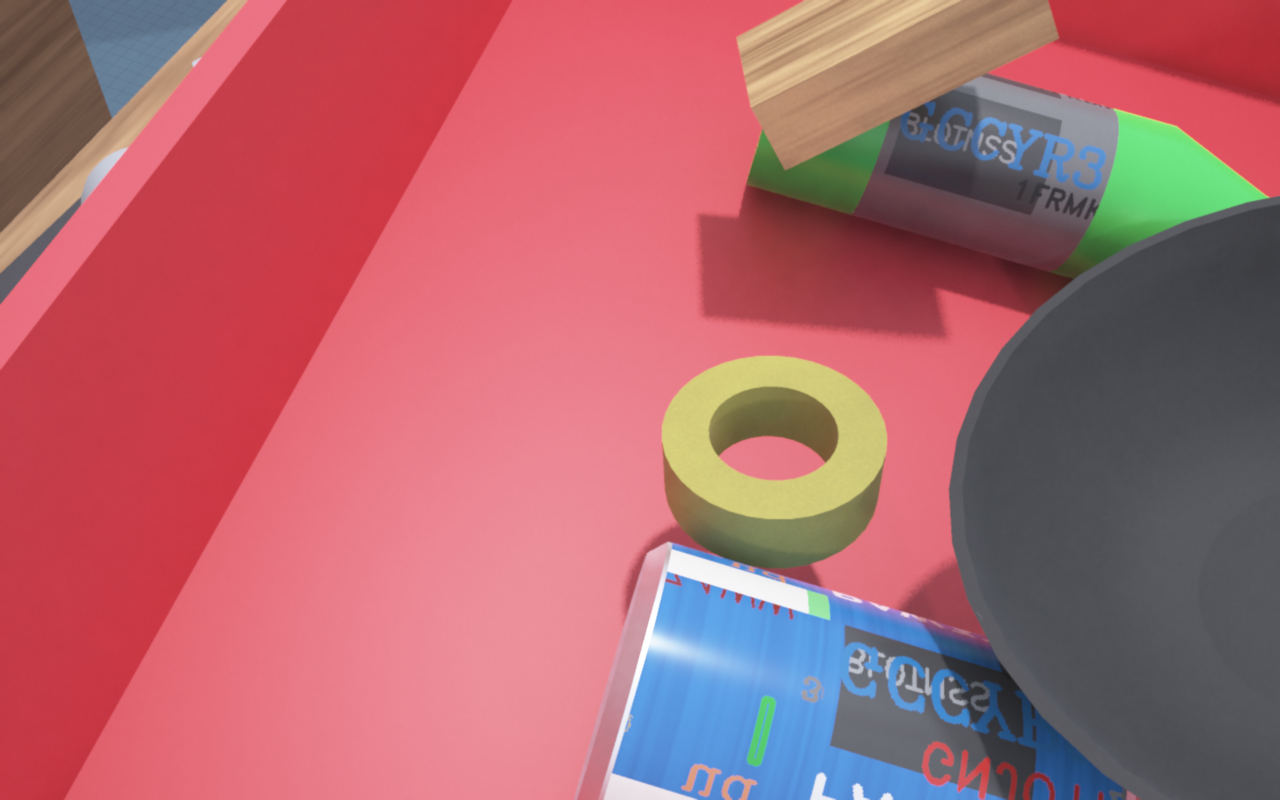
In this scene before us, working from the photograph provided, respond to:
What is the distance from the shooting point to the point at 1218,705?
0.751ft

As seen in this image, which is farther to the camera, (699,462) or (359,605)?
(359,605)

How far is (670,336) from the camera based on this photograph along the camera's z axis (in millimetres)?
353

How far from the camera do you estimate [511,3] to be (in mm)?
439

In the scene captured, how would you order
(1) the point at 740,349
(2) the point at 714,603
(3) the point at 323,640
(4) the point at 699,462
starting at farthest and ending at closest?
(1) the point at 740,349 > (3) the point at 323,640 > (4) the point at 699,462 > (2) the point at 714,603

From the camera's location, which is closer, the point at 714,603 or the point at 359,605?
the point at 714,603

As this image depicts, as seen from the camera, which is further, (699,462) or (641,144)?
(641,144)

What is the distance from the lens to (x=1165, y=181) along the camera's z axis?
0.346 m

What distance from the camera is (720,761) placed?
0.208m

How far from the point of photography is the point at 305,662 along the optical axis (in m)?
0.276

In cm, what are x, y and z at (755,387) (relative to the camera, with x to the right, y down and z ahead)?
(3.0, -0.3, 26.9)

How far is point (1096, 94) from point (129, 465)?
415mm

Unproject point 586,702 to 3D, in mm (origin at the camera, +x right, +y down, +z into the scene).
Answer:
(-14, 81, 280)

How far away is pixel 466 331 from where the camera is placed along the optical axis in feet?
1.123

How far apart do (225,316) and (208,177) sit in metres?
0.041

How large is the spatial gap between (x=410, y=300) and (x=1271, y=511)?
255 millimetres

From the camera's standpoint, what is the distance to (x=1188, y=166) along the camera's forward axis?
13.68 inches

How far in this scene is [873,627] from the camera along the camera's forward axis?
229 millimetres

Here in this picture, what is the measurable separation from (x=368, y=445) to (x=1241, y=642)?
0.236m

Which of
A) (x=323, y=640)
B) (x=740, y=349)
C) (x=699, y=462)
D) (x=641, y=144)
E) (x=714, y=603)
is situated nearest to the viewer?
(x=714, y=603)

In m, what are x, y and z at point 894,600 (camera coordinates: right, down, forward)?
(0.076, 0.060, 0.309)

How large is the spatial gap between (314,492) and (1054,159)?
0.852 feet

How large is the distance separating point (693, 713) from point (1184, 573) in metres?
0.129
